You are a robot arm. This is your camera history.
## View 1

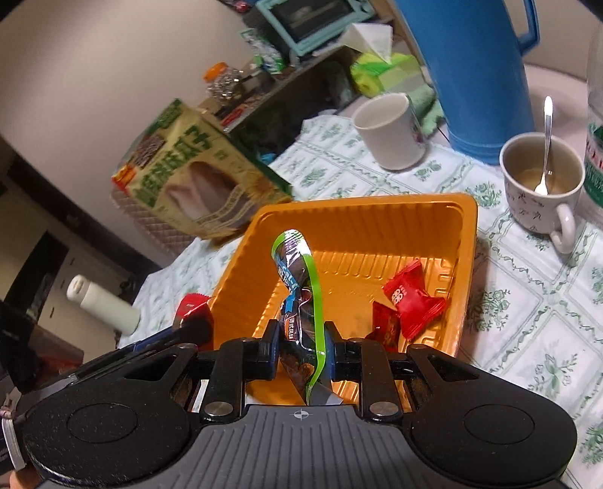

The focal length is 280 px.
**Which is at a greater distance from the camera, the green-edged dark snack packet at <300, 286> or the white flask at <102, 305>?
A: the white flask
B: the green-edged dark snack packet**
A

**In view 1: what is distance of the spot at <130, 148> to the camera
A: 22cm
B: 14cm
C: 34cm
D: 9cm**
C

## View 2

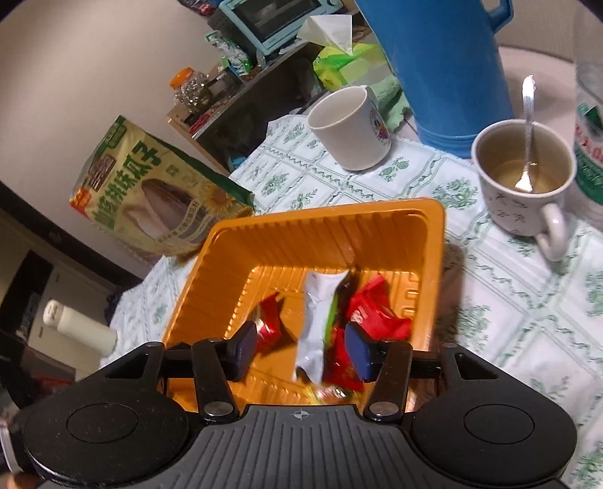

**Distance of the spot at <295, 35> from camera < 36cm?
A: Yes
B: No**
B

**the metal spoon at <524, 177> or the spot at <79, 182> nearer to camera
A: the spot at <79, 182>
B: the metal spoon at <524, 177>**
B

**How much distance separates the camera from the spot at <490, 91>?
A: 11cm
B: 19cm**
B

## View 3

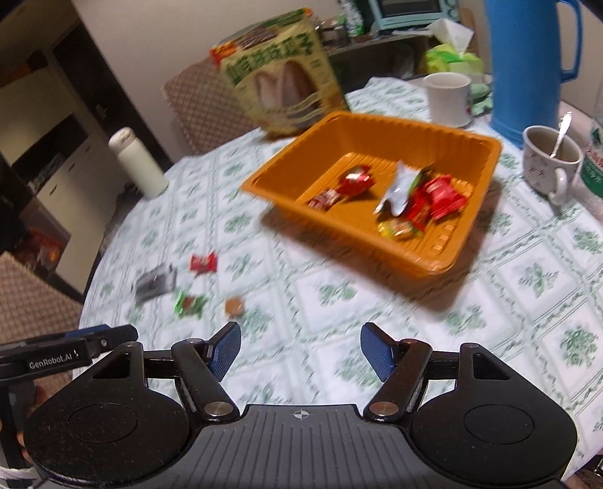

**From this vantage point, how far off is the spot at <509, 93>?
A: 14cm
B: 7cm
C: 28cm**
C

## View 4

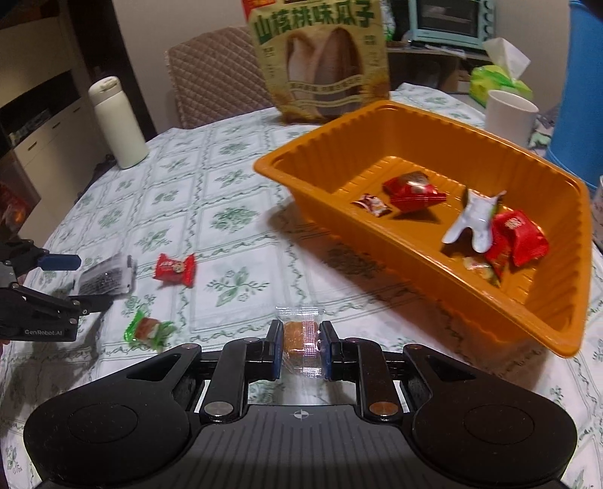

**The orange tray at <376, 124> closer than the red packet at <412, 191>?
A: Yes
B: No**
B

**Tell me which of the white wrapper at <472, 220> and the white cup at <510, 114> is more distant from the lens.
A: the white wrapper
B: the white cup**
B

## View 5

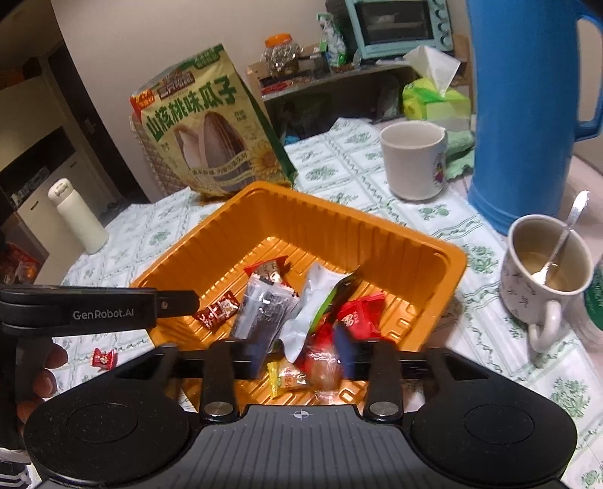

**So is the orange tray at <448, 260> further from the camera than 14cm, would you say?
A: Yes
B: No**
A

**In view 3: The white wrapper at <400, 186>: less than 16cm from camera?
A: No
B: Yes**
A

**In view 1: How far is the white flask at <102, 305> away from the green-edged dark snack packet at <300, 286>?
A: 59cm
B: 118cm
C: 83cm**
A

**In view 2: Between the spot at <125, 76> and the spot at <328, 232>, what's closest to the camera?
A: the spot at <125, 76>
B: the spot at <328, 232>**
B

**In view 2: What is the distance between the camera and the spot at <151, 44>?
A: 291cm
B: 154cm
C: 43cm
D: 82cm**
D

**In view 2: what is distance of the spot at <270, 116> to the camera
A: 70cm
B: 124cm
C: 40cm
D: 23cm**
B

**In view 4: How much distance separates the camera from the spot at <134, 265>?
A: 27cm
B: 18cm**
A

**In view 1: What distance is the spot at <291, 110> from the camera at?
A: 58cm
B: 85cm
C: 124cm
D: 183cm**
C

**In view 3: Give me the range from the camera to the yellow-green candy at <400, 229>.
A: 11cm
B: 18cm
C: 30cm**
C

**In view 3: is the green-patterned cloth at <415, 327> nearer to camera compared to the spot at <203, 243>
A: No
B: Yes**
B

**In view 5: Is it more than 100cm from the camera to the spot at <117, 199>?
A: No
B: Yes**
B

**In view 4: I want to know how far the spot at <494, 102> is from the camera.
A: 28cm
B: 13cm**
A

